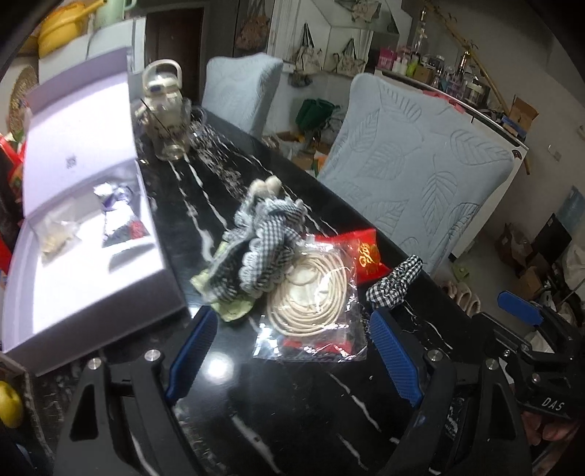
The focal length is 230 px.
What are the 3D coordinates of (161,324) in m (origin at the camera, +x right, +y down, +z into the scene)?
(-0.118, 0.070, 0.170)

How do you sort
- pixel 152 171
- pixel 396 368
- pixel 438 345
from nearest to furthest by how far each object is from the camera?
pixel 396 368
pixel 438 345
pixel 152 171

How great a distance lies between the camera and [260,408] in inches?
5.45

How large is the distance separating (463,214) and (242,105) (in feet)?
2.051

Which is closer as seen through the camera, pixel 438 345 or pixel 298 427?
pixel 298 427

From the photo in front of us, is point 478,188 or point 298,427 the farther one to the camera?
point 478,188

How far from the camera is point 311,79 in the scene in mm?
1715

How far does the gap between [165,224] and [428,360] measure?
0.953ft

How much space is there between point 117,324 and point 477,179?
609 mm

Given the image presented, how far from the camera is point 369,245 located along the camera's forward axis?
0.223m

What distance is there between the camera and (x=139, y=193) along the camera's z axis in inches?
9.45

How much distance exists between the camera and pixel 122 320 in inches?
5.60

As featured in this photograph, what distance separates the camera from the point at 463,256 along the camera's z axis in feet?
4.488

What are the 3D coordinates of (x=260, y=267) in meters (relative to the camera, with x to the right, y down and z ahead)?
(-0.022, 0.015, 0.164)

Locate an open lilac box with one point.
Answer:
[84, 234]

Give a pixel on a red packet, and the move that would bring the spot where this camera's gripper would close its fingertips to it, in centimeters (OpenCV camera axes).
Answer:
(366,256), offset (7.5, -2.5, 8.5)

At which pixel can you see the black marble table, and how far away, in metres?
(300, 395), 0.149 metres

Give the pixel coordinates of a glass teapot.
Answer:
(165, 106)

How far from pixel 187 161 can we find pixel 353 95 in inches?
17.31

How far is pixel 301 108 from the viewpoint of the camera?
184.9 cm

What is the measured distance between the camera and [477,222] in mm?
1075

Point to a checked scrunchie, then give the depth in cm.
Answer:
(395, 282), 20.8 cm
